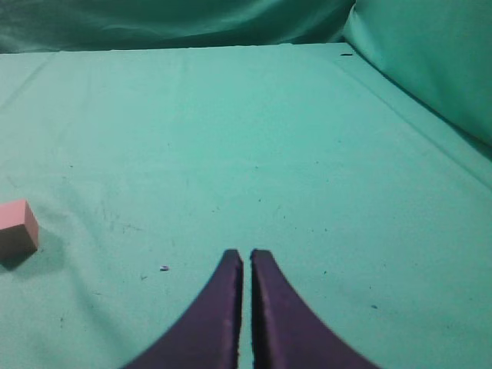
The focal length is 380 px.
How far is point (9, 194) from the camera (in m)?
0.360
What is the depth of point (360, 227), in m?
0.312
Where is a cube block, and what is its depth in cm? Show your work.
Pixel: (17, 227)
Edges: (19, 200), (19, 263)
Apparent span = 263 - 200 = 63 px
Physical span ≈ 4.9 cm
Depth = focal length · physical span / apparent span = 380 · 4.9 / 63 = 29.6 cm
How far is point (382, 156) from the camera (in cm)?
39.1
